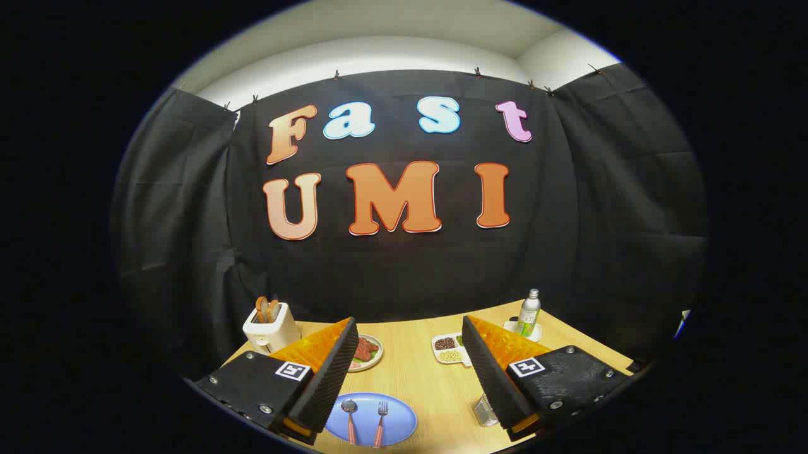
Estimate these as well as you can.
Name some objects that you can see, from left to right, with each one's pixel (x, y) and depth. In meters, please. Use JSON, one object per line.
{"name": "orange letter", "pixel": [274, 190], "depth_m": 0.731}
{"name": "orange letter", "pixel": [293, 123], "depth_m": 0.692}
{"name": "blue letter", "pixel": [351, 118], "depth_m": 0.700}
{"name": "orange letter", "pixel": [414, 190], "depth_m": 0.756}
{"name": "blue letter", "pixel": [440, 116], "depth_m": 0.720}
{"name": "orange letter", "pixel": [493, 214], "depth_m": 0.796}
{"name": "green bottle", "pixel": [530, 308], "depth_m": 0.473}

